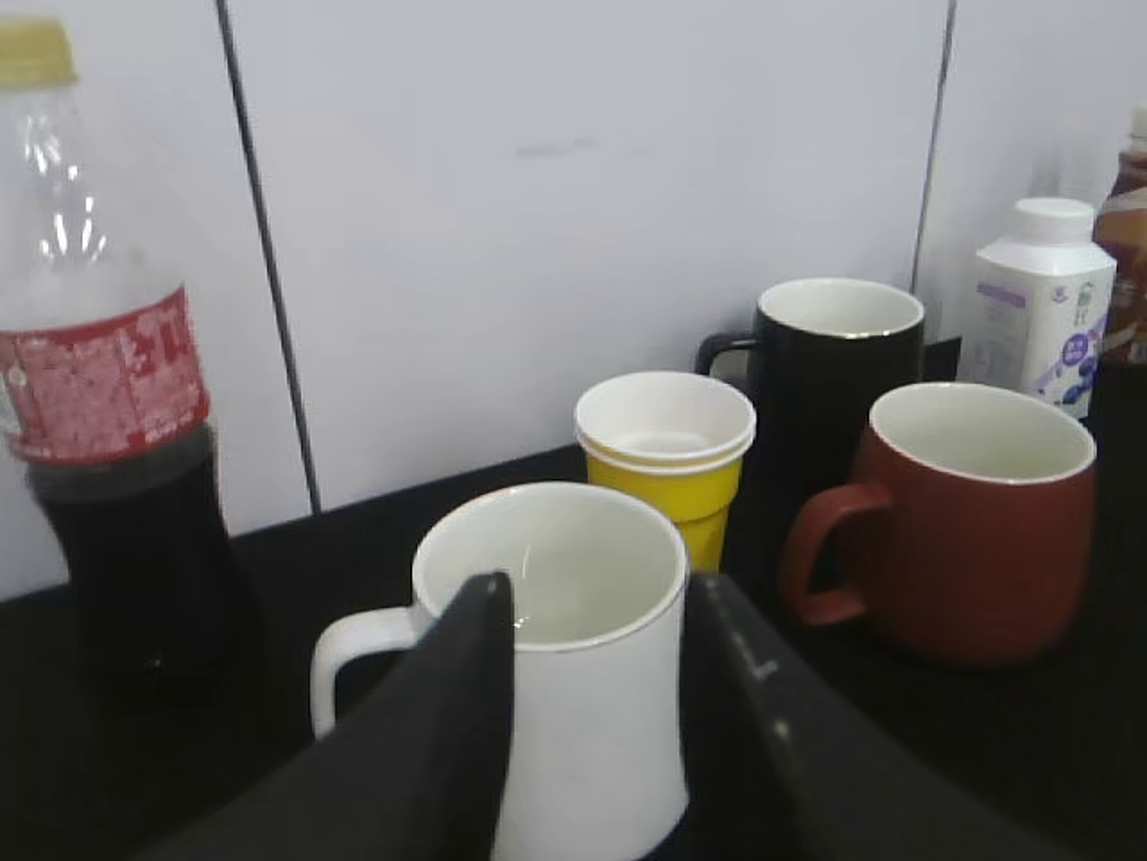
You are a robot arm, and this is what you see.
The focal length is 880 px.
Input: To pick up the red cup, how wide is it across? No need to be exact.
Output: 0.09 m
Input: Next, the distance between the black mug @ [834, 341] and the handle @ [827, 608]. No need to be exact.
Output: 0.14 m
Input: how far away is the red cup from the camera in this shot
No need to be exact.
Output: 0.32 m
